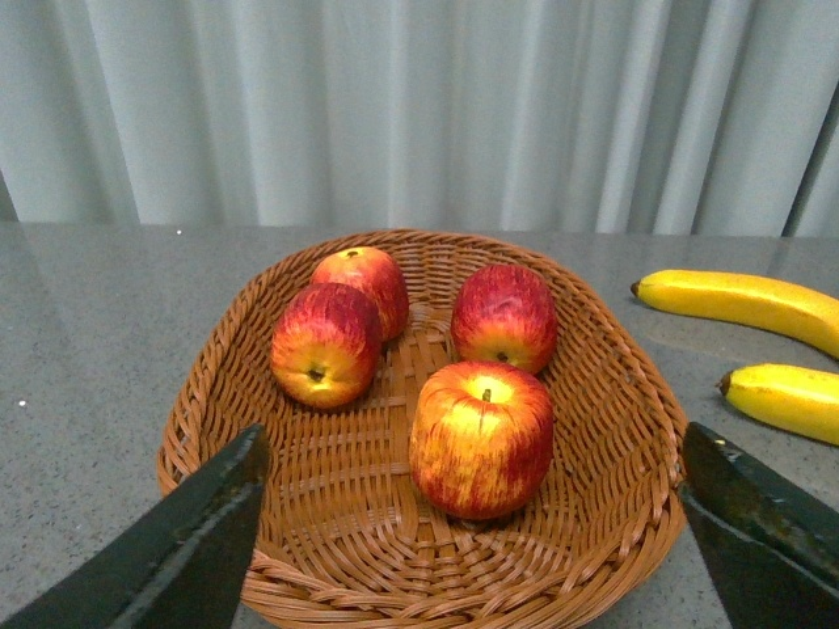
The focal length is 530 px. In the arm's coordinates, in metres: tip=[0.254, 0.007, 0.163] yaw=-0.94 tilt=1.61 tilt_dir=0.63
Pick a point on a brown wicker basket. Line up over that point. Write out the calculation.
Brown wicker basket: at (198, 408)
Spot straight below the gripper: below the image
Gap right in the image ~ -0.109 m
Gap up in the image ~ 0.114 m
Image right, in the arm's axes = (cos(yaw), sin(yaw)) = (cos(-0.94), sin(-0.94)) = (0.590, -0.808)
Image up, in the arm's axes = (-sin(yaw), cos(yaw)) = (0.808, 0.590)
Move = gap right * image right + gap up * image up = -0.109 * (0.590, -0.808) + 0.114 * (0.808, 0.590) = (0.028, 0.155) m
Goal = tip + move = (0.254, 0.007) + (0.028, 0.155) = (0.282, 0.162) m
Distance to move = sqrt(0.028**2 + 0.155**2) = 0.158 m
Lined up before the move (within 0.02 m)? 0.158 >= 0.02, so no
